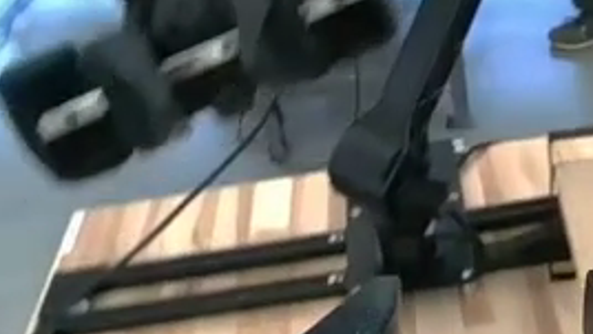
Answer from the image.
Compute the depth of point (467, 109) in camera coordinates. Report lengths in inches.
about 83.0 inches
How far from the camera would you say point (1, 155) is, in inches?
about 106.7 inches
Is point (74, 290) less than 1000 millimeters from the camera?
yes
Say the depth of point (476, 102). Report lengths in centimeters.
about 211.4 centimeters
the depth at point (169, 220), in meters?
about 0.838 meters
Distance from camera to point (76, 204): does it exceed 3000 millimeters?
no
